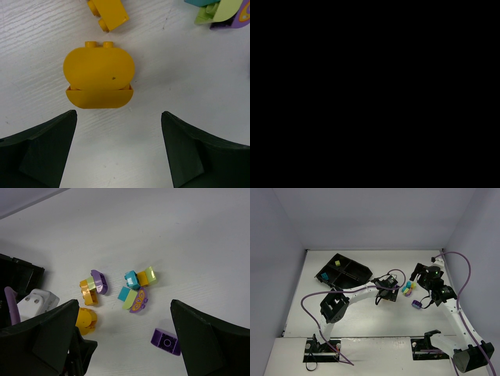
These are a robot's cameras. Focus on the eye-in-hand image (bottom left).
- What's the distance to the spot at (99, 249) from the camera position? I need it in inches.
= 16.8
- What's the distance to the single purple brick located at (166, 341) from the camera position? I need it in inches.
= 12.0
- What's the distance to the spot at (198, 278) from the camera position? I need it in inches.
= 13.5
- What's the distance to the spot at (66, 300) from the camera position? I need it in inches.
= 16.8
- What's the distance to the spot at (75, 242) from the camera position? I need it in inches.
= 17.8
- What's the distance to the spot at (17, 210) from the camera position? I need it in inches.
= 21.7
